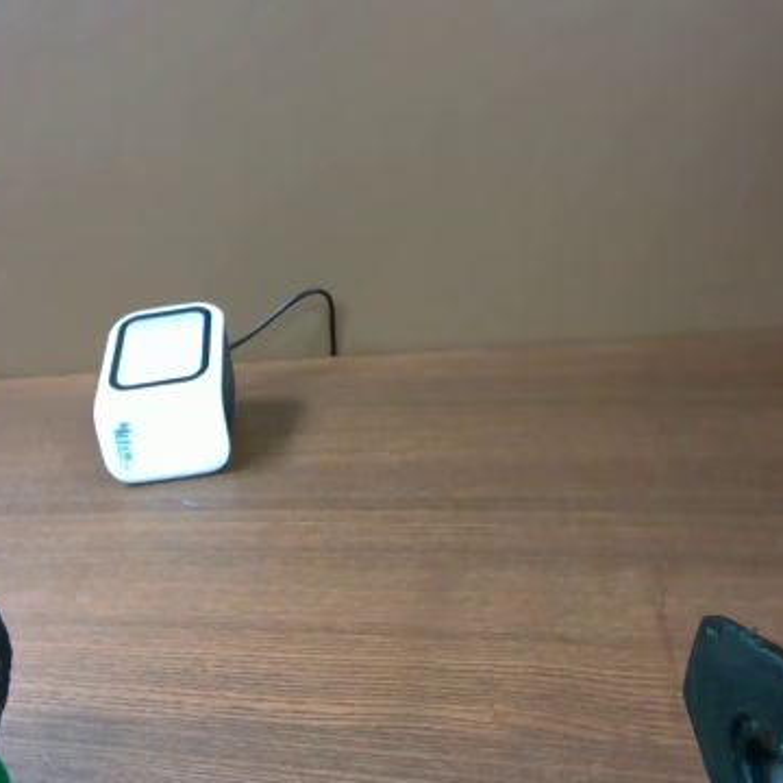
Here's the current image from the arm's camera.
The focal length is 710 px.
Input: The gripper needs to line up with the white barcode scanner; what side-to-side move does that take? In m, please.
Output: 0.126 meters left, more or less.
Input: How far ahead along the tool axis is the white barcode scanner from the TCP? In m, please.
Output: 0.356 meters or so.
